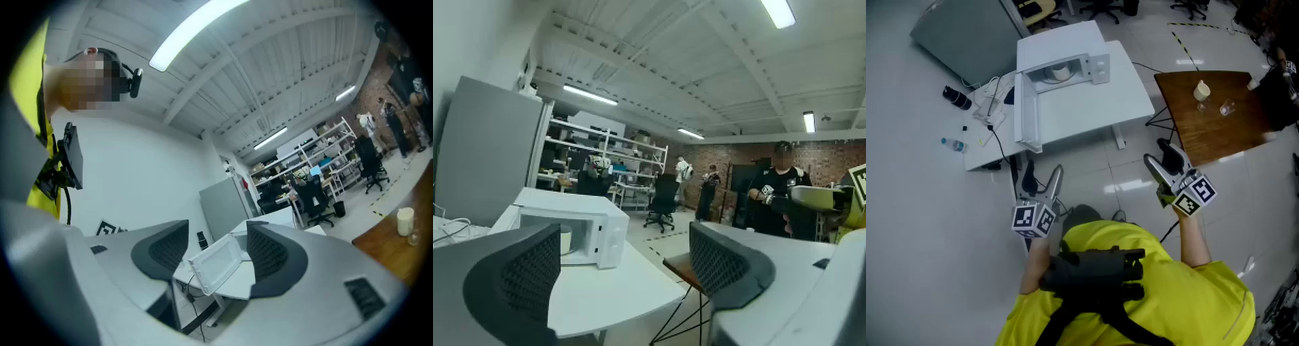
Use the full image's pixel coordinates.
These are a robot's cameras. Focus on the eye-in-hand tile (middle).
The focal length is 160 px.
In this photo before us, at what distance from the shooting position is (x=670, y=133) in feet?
17.76

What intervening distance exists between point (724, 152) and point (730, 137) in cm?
52.7

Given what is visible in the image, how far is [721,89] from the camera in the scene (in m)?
2.78

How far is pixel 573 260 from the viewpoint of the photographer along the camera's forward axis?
0.60 m

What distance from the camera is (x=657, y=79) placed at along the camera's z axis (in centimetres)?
263.1

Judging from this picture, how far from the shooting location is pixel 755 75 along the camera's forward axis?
1871 millimetres

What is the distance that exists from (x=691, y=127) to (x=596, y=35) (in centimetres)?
418.4

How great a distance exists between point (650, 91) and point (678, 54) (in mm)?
1340

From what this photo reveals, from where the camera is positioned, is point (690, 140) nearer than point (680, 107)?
No

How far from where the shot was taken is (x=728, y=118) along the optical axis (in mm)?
4104

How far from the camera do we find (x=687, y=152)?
20.025 feet

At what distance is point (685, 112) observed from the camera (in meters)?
4.19

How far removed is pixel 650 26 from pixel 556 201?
2.15 metres

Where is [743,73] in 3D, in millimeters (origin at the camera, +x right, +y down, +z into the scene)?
(1577, -1531, 2116)

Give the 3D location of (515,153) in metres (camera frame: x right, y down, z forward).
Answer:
(-0.716, -0.079, 0.689)

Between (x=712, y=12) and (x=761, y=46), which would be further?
(x=761, y=46)

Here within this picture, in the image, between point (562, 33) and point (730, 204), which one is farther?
point (730, 204)
